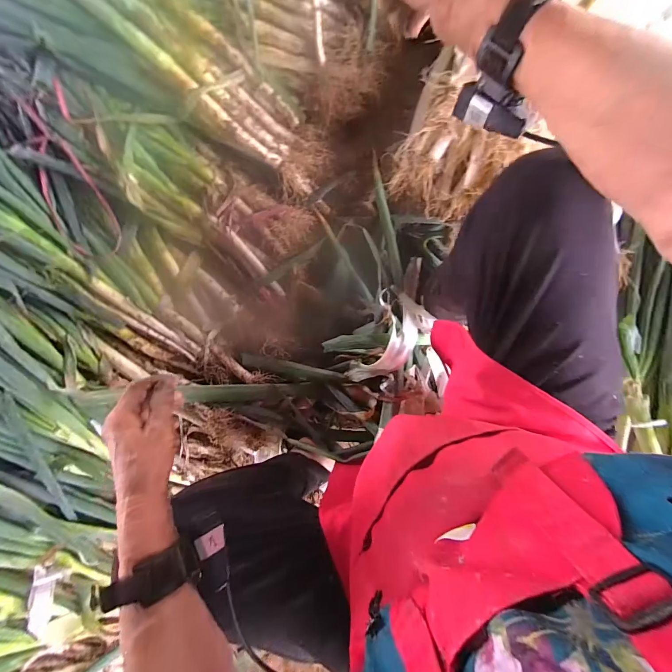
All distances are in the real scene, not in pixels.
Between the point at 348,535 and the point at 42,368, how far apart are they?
2.317 feet

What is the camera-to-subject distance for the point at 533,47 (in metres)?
0.250

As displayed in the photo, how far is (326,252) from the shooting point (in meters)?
0.744

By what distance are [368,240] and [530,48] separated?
0.490m

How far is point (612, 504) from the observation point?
8.42 inches

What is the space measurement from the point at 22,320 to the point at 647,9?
1248 millimetres

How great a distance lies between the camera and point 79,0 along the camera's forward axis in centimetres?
64.8

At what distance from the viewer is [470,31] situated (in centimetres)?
27.8

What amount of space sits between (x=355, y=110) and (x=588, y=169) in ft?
2.100

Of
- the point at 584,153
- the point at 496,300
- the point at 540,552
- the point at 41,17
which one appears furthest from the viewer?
the point at 41,17

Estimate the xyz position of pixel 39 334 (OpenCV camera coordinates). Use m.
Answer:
(-0.618, -0.002, 0.710)

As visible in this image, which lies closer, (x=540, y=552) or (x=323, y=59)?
(x=540, y=552)

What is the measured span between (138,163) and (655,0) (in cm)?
94.7

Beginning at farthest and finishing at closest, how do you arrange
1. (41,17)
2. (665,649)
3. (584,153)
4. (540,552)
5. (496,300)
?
(41,17), (496,300), (584,153), (540,552), (665,649)

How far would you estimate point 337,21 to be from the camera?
0.743 m

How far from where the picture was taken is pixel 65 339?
70.3 centimetres

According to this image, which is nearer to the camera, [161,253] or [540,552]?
[540,552]

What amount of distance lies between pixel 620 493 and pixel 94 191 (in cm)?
97.5

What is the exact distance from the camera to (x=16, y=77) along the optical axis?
73.9 centimetres

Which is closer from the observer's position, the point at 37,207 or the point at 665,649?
the point at 665,649

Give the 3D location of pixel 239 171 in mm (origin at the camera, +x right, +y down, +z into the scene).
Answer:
(-224, -383, 795)

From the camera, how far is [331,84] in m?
0.710

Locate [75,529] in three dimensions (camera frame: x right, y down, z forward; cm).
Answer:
(-54.2, 40.2, 70.9)
